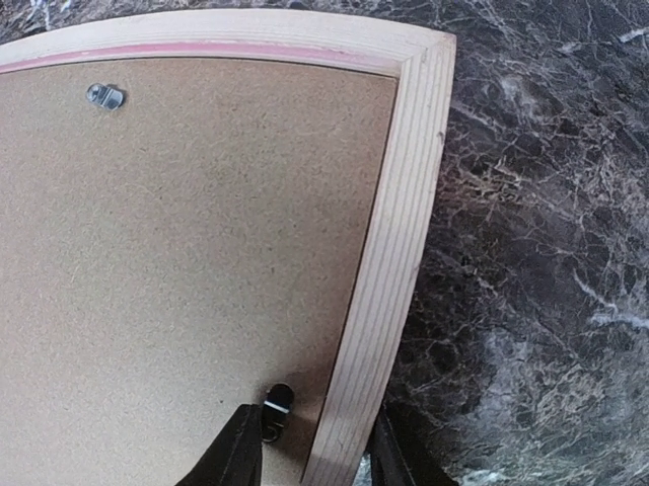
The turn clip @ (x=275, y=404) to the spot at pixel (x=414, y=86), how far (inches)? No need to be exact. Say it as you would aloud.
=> four inches
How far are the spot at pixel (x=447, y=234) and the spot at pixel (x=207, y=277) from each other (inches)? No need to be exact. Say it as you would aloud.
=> three inches
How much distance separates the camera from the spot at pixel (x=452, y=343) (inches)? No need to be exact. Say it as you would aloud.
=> four inches
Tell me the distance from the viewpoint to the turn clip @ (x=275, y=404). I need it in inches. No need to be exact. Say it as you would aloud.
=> four inches
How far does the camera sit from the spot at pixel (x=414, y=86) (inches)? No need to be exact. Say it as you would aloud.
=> four inches
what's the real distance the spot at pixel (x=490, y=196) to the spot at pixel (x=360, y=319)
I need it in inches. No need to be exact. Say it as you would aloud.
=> two inches
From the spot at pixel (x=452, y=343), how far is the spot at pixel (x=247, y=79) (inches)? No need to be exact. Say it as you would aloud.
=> four inches
